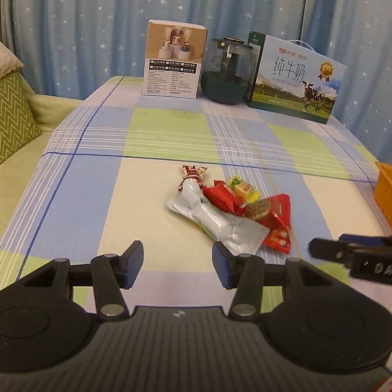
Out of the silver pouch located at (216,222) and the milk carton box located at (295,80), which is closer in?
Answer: the silver pouch
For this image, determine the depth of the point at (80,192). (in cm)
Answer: Roughly 25.4 cm from the viewpoint.
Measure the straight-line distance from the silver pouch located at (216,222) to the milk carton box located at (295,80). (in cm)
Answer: Roughly 49.2 cm.
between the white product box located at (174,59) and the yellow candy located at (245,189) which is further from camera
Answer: Farther: the white product box
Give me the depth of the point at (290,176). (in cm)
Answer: Estimated at 35.4 cm.
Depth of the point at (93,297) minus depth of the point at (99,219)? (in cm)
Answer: Approximately -6.3 cm.
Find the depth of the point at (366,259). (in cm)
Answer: Looks like 12.7 cm.
